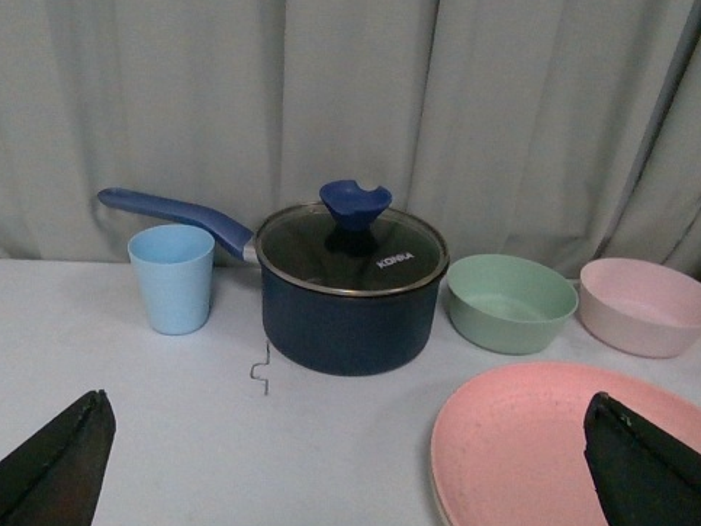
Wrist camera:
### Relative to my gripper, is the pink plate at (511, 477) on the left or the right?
right

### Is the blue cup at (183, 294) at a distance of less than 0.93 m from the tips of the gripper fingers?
yes

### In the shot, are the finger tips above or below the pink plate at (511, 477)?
above

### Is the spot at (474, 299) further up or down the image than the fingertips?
up

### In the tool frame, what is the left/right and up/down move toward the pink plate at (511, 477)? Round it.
15 cm to the right; 25 cm down

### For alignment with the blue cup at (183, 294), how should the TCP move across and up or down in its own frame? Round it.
10 cm to the left; 20 cm down

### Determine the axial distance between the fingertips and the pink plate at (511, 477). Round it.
20 cm

